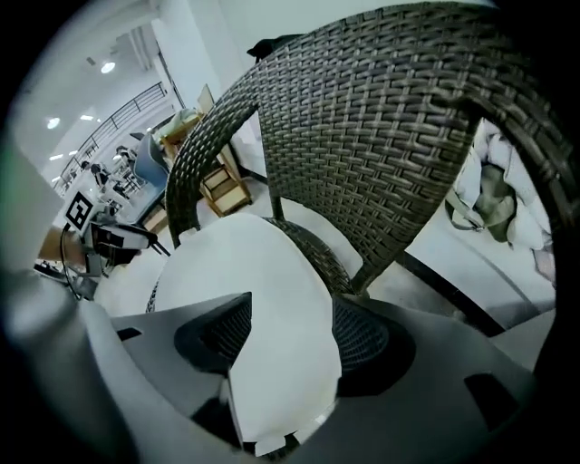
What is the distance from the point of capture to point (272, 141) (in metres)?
0.196

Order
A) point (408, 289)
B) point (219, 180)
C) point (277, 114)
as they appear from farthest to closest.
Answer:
point (219, 180) → point (408, 289) → point (277, 114)

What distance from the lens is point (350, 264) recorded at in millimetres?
599

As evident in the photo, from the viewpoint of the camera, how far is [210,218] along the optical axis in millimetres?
1075

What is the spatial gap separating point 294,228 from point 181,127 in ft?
2.807

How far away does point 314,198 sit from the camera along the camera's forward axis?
0.623 feet

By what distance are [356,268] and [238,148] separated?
4.378ft

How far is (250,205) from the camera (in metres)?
1.024

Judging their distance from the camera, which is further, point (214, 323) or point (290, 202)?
point (290, 202)

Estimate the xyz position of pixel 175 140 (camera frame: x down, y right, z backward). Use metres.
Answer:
(-0.557, -0.700, -0.608)

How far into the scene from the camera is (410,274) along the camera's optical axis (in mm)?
486

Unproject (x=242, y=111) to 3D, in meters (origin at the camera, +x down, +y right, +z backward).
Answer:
(-0.216, -0.085, -0.197)

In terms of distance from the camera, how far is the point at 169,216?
274mm

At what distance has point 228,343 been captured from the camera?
5.9cm

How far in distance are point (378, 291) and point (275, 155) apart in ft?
2.062

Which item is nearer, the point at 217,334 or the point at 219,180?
the point at 217,334

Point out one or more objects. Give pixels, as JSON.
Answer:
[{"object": "cushion", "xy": [244, 271]}]

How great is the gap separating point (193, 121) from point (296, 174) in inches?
32.16
